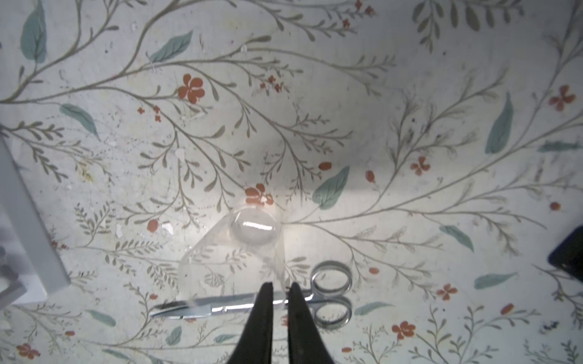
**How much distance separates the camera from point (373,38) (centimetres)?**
11.5

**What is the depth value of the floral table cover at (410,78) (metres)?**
0.121

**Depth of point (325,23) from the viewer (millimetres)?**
114

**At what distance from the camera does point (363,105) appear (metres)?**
0.125

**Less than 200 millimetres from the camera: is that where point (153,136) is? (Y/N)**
Y

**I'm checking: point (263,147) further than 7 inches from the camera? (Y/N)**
N

